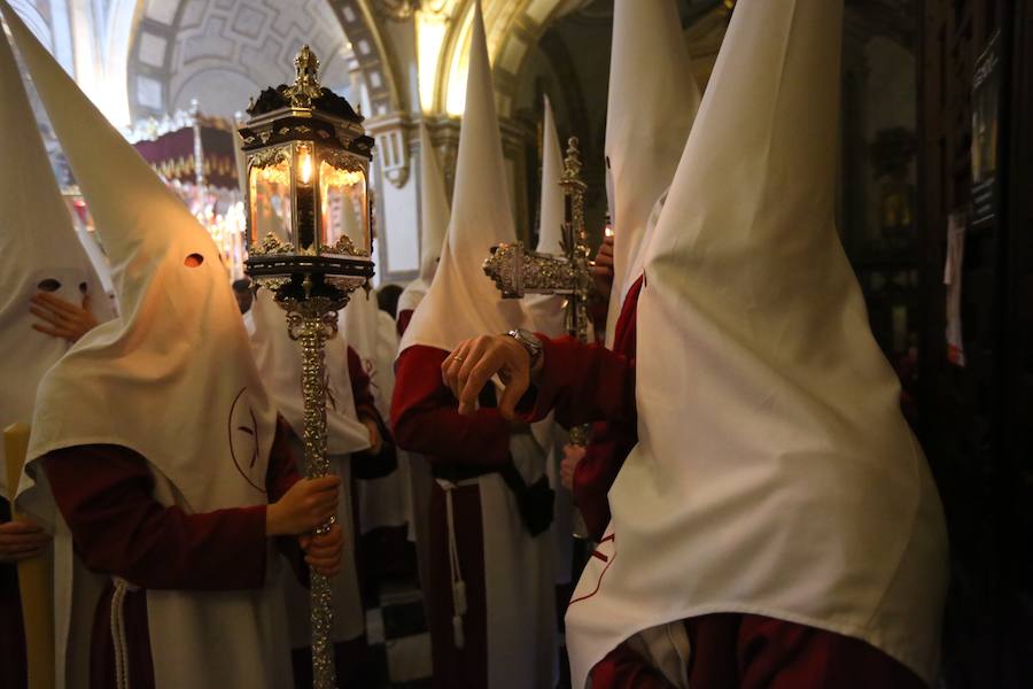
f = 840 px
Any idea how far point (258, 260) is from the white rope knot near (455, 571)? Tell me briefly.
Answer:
approx 3.2 feet
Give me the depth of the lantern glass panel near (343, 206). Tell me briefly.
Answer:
4.6 feet or so.
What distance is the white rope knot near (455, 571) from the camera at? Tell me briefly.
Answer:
6.5 feet.
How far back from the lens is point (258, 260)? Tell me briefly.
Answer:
Roughly 4.3 feet.
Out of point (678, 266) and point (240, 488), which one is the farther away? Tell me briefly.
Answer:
That's point (240, 488).
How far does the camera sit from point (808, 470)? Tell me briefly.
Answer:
3.0 feet.
